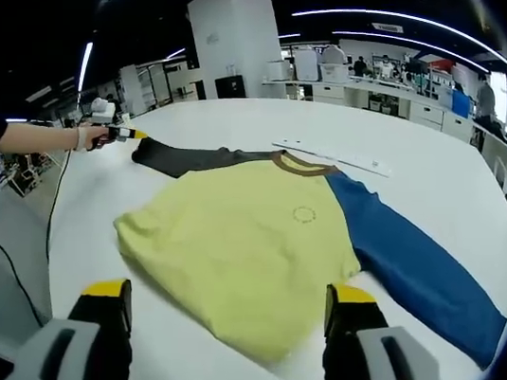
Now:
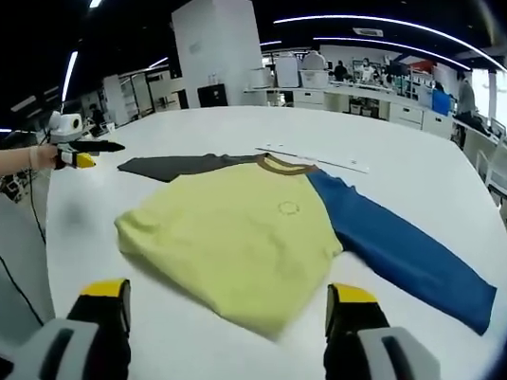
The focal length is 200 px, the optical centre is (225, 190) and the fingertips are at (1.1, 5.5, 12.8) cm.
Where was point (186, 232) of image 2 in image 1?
[189, 237]
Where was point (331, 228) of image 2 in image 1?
[348, 241]
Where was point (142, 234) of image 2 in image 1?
[141, 238]
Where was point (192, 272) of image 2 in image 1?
[189, 284]
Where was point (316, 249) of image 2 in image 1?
[331, 265]
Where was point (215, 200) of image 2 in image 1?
[224, 201]
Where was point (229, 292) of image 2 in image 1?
[227, 308]
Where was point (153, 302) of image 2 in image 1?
[149, 312]
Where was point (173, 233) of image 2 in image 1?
[175, 237]
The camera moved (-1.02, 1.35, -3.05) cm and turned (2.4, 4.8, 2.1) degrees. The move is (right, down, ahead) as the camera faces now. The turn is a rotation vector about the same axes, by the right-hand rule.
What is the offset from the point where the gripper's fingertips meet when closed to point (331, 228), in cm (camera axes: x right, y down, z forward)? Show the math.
Same point in image 1: (348, 241)
Lens distortion: too large to triangulate
Depth by eye ≈ 23.8 cm
Right of the camera ≈ 14.1 cm
Down from the camera ≈ 5.1 cm
From the fingertips = (right, down, depth) - fingertips = (14.1, 5.1, 23.8) - (1.1, 5.5, 12.8) = (13.0, -0.4, 11.0) cm
If I closed now, would that point be between the fingertips? no
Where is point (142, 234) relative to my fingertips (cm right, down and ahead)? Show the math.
Same point in image 1: (141, 238)
Lens distortion: small
With the camera's turn undone = (141, 238) rotated by (-2.4, -4.8, -2.1) degrees = (121, 253)
Disparity in x = 121 - 142 = -21 px
Pixels from centre = 121 - 225 = -104 px
Depth = (focal length * move right - pixels from centre * move ahead) / disparity = (200 * (-1.02) - (-104) * (-3.05)) / (-21) = (-204 - 317.2) / (-21) = -521.2 / (-21) = 24.8 cm
Right of the camera ≈ -11.1 cm
Down from the camera ≈ 5.9 cm
From the fingertips = (right, down, depth) - fingertips = (-11.1, 5.9, 24.8) - (1.1, 5.5, 12.8) = (-12.2, 0.4, 12.0) cm
If I closed now, would that point be between the fingertips? no
